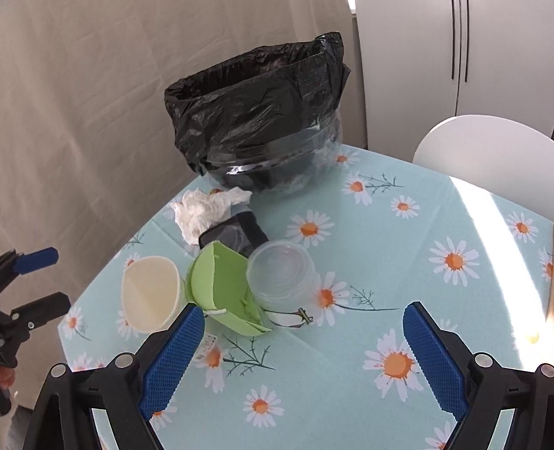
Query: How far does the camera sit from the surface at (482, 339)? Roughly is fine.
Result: About 18 centimetres.
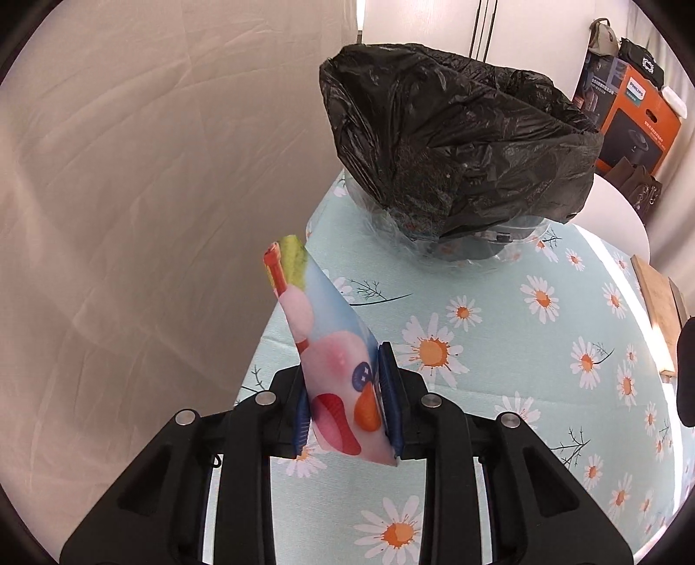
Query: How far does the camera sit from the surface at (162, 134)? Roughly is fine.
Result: About 23 centimetres.
